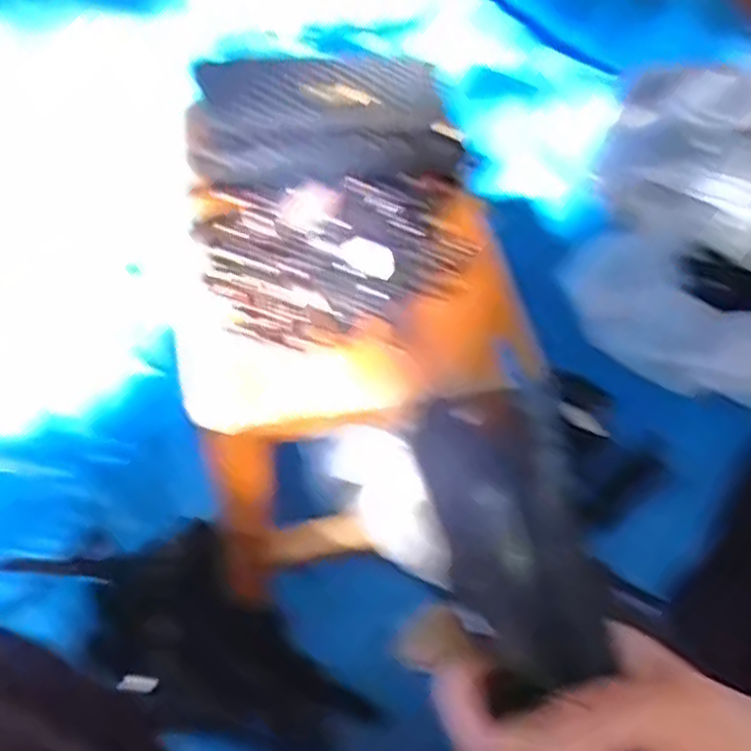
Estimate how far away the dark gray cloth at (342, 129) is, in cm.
60.2
